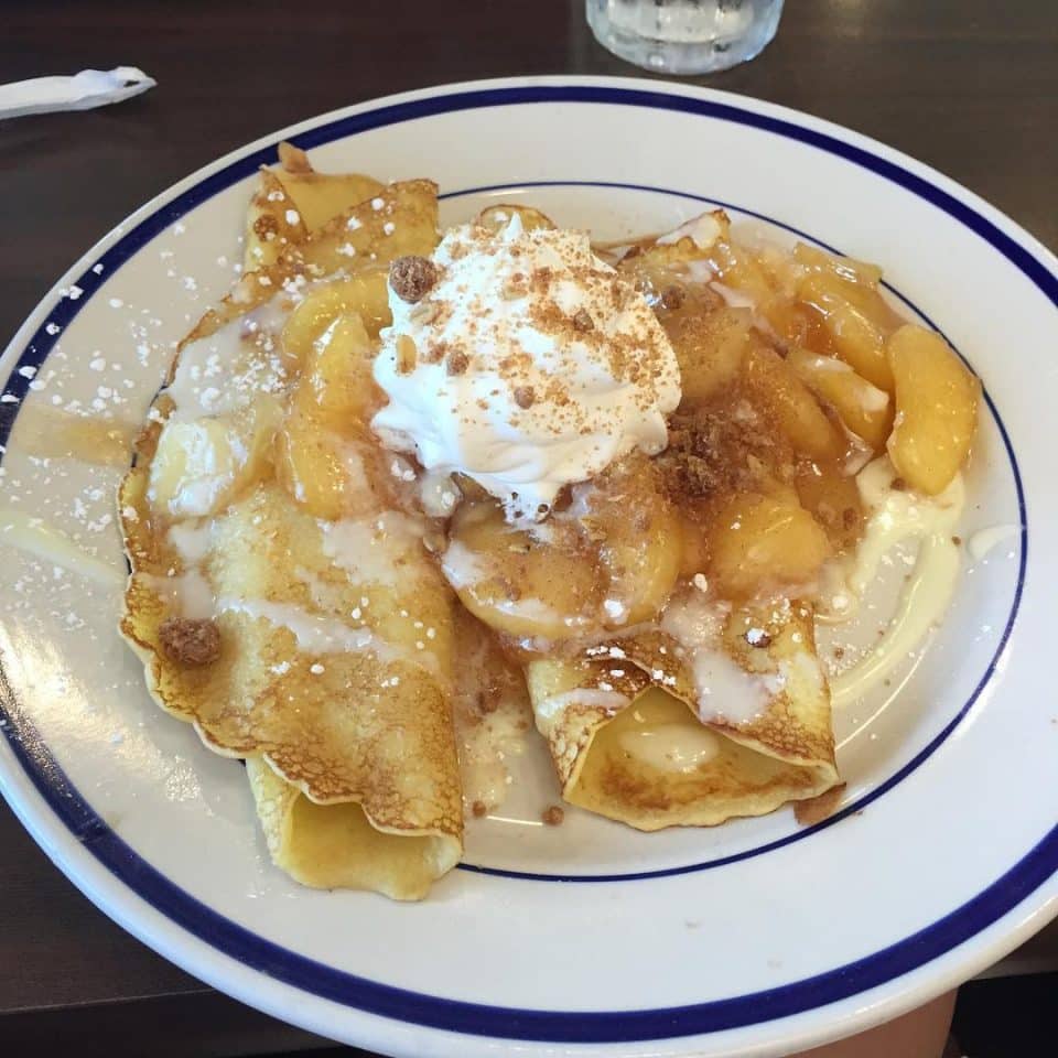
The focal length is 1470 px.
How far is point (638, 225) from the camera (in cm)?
42.5
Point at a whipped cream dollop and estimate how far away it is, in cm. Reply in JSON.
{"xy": [525, 366], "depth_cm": 34.3}
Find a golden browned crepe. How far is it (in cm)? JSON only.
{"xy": [302, 570], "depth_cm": 34.5}
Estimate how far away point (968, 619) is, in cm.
35.7
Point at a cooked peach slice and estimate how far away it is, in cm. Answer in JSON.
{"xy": [929, 409], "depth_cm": 37.5}
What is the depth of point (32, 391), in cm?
36.9
